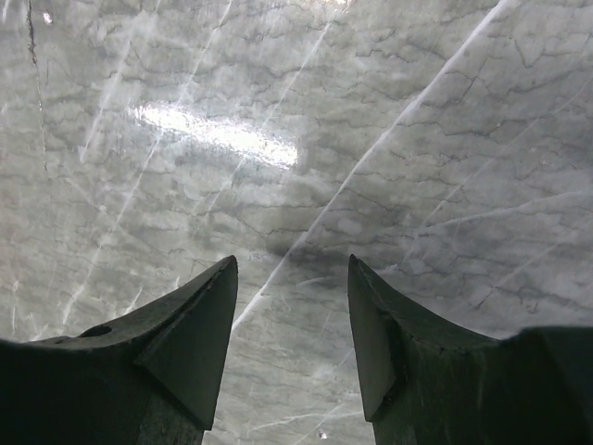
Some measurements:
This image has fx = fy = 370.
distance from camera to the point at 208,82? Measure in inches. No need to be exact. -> 6 inches
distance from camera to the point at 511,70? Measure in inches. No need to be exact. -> 5 inches
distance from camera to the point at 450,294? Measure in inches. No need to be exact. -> 6 inches
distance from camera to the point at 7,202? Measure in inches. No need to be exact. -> 8 inches
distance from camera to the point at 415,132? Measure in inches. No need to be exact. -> 5 inches
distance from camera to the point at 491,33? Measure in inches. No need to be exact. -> 5 inches
